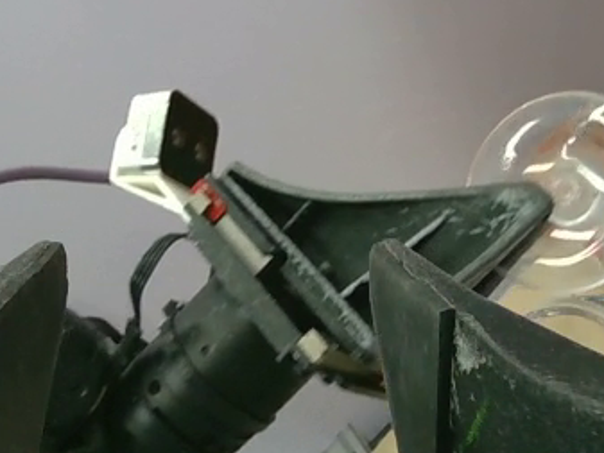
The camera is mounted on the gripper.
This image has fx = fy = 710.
Input: which one closer to camera, point x=483, y=76 or point x=122, y=430?
Output: point x=122, y=430
Input: Is the separation between point x=511, y=83 and the camera under 20 inches? (yes/no)
Output: no
Input: Estimate depth: point x=233, y=233. In inches, please. Digits only.
Output: 10.6
Input: I'd like the distance from the camera to point x=366, y=128. In inches, please. Digits only.
Output: 30.5
Input: Tell me the distance from the viewpoint to point x=414, y=126. In inches, please. Digits only.
Output: 31.0
Input: How far away from the viewer does point x=196, y=0 sit in inches? Digits only.
Output: 27.3
